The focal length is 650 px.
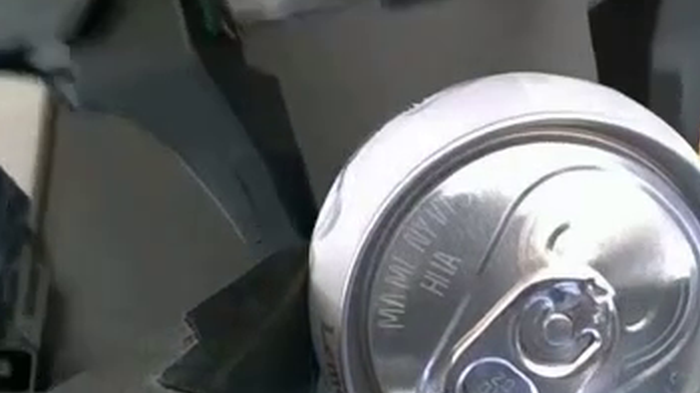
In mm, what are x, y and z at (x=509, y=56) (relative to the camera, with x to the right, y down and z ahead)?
(100, -87, 393)

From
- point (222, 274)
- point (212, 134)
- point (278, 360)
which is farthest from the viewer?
point (222, 274)

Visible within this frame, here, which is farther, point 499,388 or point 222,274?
point 222,274

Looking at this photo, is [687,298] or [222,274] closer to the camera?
[687,298]

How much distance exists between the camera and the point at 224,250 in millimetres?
394

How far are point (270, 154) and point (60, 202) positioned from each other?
339 millimetres

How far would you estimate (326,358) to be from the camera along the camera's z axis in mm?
91

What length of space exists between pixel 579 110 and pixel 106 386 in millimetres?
62

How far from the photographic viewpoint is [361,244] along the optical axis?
8.6cm

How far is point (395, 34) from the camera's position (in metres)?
0.415

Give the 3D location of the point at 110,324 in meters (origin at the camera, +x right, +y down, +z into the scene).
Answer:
(-0.135, 0.072, 0.395)

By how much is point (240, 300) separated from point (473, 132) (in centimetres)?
3.6

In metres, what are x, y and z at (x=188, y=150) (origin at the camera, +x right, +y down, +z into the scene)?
(-0.029, -0.009, 0.124)

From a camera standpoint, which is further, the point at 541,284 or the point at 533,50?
the point at 533,50

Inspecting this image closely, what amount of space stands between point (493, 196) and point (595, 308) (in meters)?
0.020

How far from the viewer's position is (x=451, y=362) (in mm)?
88

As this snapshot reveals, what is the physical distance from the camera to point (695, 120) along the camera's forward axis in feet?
0.393

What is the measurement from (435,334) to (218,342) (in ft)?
0.098

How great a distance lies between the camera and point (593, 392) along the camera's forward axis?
87 millimetres

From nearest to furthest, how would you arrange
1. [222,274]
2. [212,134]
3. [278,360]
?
[278,360] → [212,134] → [222,274]

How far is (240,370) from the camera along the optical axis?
0.072 meters

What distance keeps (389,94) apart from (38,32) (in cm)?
30.3

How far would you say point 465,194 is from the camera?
0.085 m
